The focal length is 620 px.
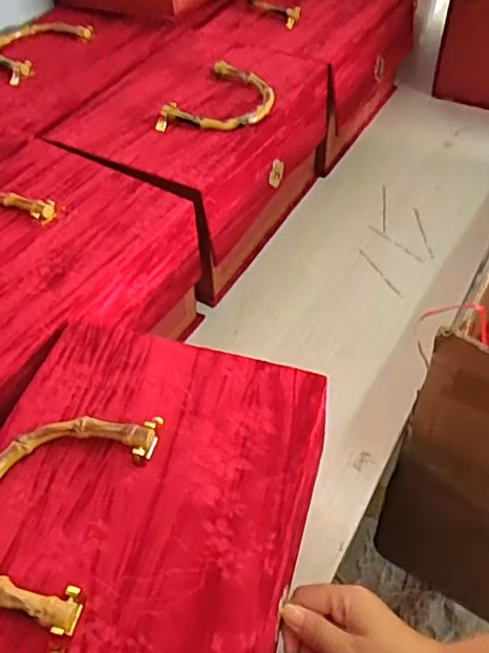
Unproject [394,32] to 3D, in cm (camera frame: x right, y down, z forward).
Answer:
(24.9, -49.0, 100.9)

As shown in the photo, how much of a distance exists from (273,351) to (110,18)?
541 mm

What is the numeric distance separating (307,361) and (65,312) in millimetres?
297

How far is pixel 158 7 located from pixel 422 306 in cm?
53.9

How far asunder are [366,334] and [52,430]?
40.8 centimetres

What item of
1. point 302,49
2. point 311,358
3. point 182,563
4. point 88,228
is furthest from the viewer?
point 302,49

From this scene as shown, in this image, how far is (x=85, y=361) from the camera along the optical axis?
0.48 m

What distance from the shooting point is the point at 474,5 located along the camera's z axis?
879 mm

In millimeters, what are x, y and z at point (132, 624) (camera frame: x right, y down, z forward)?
(-63, 167, 353)

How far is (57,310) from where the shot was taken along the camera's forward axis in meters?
0.51

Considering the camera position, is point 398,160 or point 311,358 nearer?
point 311,358

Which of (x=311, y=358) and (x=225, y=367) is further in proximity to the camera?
(x=311, y=358)

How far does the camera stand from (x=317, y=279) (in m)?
0.76

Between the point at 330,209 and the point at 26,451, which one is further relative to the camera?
the point at 330,209

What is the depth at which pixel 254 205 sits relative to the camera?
0.72 meters

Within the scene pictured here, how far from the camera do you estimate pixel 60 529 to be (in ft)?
1.28

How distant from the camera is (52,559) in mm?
377

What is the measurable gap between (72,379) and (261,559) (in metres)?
0.19

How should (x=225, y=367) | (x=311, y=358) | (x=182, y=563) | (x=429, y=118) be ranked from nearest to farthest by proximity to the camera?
(x=182, y=563)
(x=225, y=367)
(x=311, y=358)
(x=429, y=118)

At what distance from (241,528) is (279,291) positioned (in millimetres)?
397

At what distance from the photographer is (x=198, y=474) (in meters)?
0.41

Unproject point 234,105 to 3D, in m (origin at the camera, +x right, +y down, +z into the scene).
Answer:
(-0.012, -0.257, 0.709)

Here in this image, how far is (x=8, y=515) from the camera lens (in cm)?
39.5
